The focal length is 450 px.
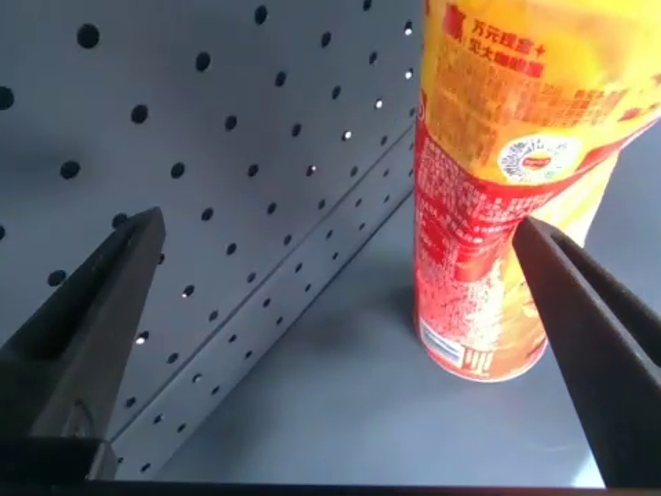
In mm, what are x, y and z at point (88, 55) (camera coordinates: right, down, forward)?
(-63, -50, 113)

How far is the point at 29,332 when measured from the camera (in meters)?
0.079

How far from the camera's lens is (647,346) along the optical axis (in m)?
0.089

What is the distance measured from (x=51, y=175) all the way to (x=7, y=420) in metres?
0.080

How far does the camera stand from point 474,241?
137 millimetres

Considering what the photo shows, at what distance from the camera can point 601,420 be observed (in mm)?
91

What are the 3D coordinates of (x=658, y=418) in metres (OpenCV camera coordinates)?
(0.054, 0.028, 0.077)

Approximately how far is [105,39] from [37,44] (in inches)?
0.64

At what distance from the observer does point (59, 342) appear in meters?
0.080

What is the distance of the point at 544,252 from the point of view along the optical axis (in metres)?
0.112

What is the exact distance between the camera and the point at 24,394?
68mm

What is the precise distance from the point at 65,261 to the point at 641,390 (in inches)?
5.88

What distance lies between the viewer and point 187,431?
238 mm

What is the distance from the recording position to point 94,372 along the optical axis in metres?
0.083

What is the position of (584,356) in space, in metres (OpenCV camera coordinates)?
(0.053, 0.023, 0.097)
